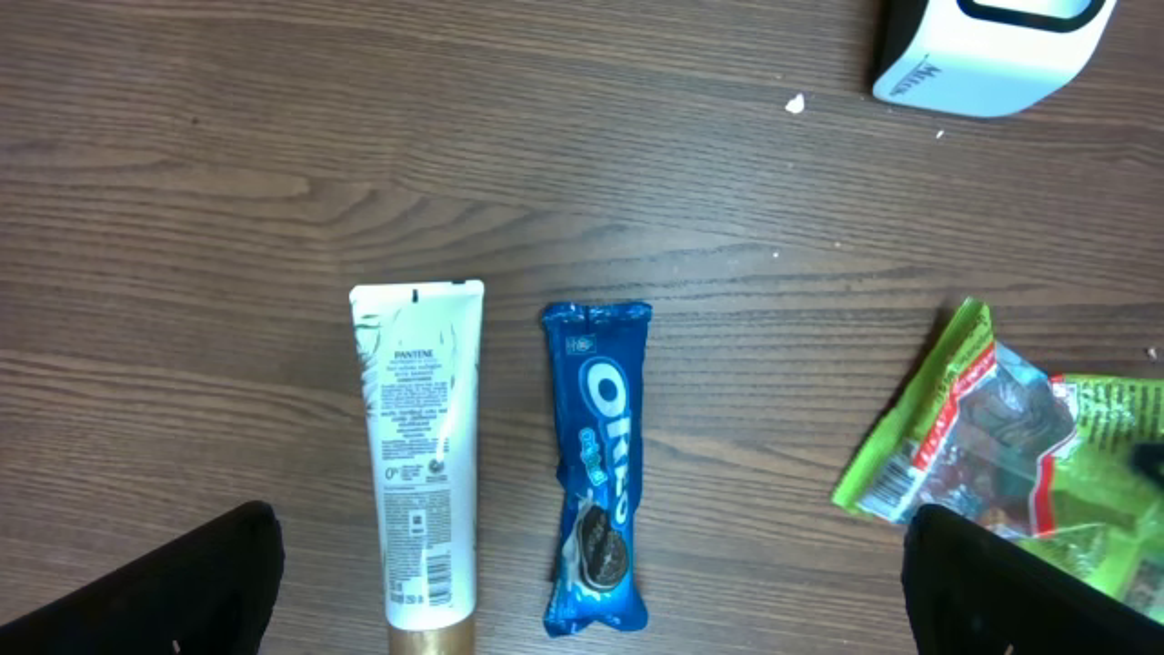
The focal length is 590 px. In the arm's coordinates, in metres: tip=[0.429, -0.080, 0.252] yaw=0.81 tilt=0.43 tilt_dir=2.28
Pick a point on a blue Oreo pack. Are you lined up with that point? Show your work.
Blue Oreo pack: pixel (595, 335)
Where the gripper would land: (563, 377)
Offset right in the picture: about 0.017 m
Offset up in the picture: about 0.023 m
Picture right, in the arm's axes = (cos(yaw), sin(yaw)) = (cos(0.81), sin(0.81)) = (0.689, 0.724)
Picture up, in the arm's axes = (-sin(yaw), cos(yaw)) = (-0.724, 0.689)
Move = offset right * picture right + offset up * picture up = 0.017 * (0.689, 0.724) + 0.023 * (-0.724, 0.689) = (-0.005, 0.028) m
Target = tip + move = (0.429, -0.080) + (-0.005, 0.028) = (0.424, -0.052) m
Length of the move = sqrt((-0.005)^2 + 0.028^2) = 0.028 m
Lined up (within 0.02 m)? 0.028 >= 0.02, so no
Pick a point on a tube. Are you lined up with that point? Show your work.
Tube: pixel (419, 319)
Where the gripper would land: (563, 377)
Offset right in the picture: about -0.083 m
Offset up in the picture: about 0.030 m
Picture right, in the arm's axes = (cos(yaw), sin(yaw)) = (cos(0.81), sin(0.81)) = (0.689, 0.724)
Picture up, in the arm's axes = (-sin(yaw), cos(yaw)) = (-0.724, 0.689)
Move = offset right * picture right + offset up * picture up = -0.083 * (0.689, 0.724) + 0.030 * (-0.724, 0.689) = (-0.079, -0.039) m
Target = tip + move = (0.429, -0.080) + (-0.079, -0.039) = (0.350, -0.119) m
Length of the move = sqrt((-0.079)^2 + (-0.039)^2) = 0.088 m
Lined up (within 0.02 m)? 0.088 >= 0.02, so no
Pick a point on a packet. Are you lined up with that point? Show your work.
Packet: pixel (1004, 443)
Where the gripper would land: (563, 377)
Offset right in the picture: about 0.271 m
Offset up in the picture: about -0.041 m
Picture right, in the arm's axes = (cos(yaw), sin(yaw)) = (cos(0.81), sin(0.81)) = (0.689, 0.724)
Picture up, in the arm's axes = (-sin(yaw), cos(yaw)) = (-0.724, 0.689)
Move = offset right * picture right + offset up * picture up = 0.271 * (0.689, 0.724) + (-0.041) * (-0.724, 0.689) = (0.216, 0.168) m
Target = tip + move = (0.429, -0.080) + (0.216, 0.168) = (0.645, 0.088) m
Length of the move = sqrt(0.216^2 + 0.168^2) = 0.274 m
Lined up (within 0.02 m)? 0.274 >= 0.02, so no
